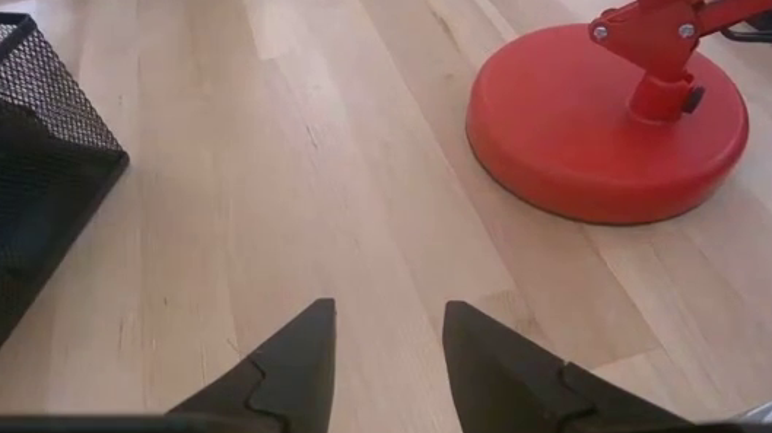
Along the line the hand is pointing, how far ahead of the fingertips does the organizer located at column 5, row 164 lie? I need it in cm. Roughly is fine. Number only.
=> 15
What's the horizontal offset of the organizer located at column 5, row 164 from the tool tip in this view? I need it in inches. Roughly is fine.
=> left 7
